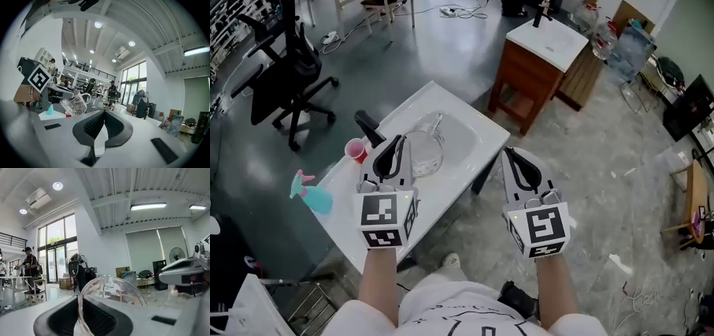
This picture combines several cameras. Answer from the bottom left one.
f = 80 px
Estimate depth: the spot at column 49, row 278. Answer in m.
approximately 4.10m
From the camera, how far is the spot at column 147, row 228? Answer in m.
approximately 3.84m
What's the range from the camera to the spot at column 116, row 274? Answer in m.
approximately 3.46m
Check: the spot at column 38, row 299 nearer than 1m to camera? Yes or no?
no
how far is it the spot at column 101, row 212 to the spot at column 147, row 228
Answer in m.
approximately 2.50m
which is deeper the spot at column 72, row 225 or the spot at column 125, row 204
the spot at column 72, row 225
